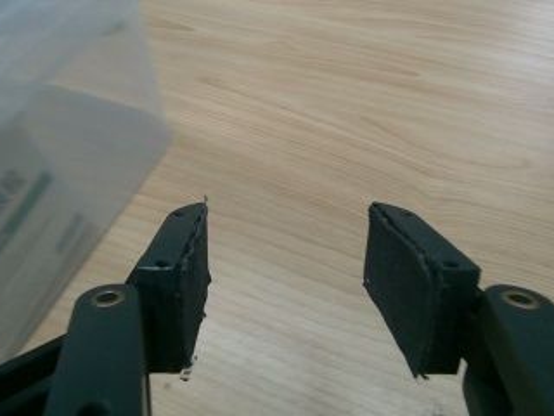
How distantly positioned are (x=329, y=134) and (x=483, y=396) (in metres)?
0.186

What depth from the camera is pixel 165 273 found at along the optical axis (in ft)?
0.229

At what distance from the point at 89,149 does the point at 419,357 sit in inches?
6.01

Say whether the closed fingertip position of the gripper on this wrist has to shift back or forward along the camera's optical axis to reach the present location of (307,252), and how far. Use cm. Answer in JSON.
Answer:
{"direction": "forward", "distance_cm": 7.6}

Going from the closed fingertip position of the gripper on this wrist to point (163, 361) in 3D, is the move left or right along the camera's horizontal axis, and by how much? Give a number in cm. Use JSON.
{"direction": "left", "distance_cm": 2.5}

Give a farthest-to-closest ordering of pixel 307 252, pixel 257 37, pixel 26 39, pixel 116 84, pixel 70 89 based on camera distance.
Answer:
1. pixel 257 37
2. pixel 307 252
3. pixel 116 84
4. pixel 70 89
5. pixel 26 39

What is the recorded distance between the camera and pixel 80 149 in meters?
0.158

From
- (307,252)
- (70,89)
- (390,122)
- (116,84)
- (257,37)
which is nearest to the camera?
(70,89)

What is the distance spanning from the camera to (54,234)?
16.0 centimetres

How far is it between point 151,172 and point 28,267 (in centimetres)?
8.5

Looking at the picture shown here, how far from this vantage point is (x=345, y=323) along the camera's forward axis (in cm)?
16.9

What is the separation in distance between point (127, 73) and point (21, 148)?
2.43 inches

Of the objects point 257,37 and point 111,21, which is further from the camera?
point 257,37

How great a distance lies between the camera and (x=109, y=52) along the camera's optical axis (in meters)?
0.155

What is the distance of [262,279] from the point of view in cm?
18.0

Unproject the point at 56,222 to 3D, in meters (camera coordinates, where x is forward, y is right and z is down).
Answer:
(0.159, -0.097, 0.006)

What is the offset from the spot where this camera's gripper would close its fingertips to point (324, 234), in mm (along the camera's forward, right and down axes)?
(82, 22, 7)

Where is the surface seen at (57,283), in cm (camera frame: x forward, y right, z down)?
(17.0, -10.3, 3.5)

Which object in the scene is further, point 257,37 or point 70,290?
point 257,37

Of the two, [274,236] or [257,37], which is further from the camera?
[257,37]

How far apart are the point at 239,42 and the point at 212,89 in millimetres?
58

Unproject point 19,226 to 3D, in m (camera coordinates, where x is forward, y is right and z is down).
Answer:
(0.141, -0.101, 0.007)

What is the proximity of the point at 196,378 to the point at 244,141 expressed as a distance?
0.136 meters

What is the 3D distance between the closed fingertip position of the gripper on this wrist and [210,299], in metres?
0.078

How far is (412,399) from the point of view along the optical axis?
0.500 ft

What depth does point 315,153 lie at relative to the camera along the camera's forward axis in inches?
8.90

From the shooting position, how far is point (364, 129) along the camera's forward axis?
23.8 centimetres
